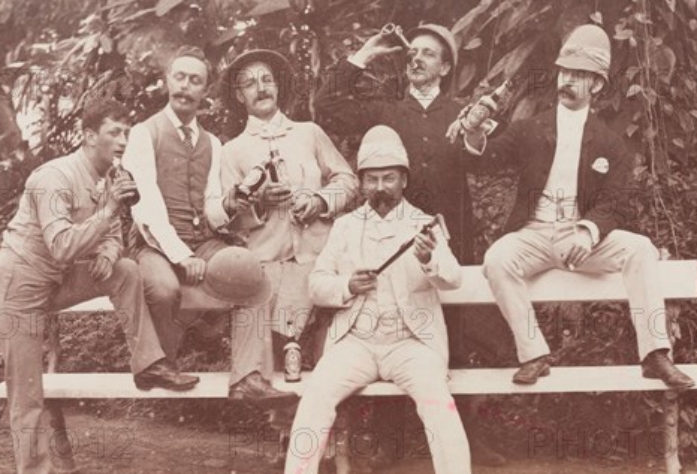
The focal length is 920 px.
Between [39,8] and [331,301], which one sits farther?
[39,8]

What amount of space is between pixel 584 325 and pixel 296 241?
1.25 m

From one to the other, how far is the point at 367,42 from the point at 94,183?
1.19 meters

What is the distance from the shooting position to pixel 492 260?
3.47 m

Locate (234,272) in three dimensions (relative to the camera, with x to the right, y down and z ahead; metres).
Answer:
(-0.43, 0.13, 3.46)

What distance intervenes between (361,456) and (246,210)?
3.51 ft

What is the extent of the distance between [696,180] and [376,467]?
1739 millimetres

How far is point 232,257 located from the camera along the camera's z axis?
11.4 ft

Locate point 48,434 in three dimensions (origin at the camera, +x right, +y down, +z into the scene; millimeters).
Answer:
(-1124, 741, 3492)

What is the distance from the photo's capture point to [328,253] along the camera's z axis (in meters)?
3.48

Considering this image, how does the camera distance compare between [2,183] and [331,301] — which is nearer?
[331,301]

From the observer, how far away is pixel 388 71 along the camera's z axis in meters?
3.73

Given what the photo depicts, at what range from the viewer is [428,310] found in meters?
3.39

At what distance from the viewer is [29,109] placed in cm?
403

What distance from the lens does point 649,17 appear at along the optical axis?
3697 millimetres

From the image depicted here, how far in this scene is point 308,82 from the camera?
12.8 feet

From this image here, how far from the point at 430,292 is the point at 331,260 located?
0.39 metres

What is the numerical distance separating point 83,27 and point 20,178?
2.30ft

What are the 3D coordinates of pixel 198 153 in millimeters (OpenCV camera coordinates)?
(-587, -327, 3639)

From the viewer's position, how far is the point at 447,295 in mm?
3556
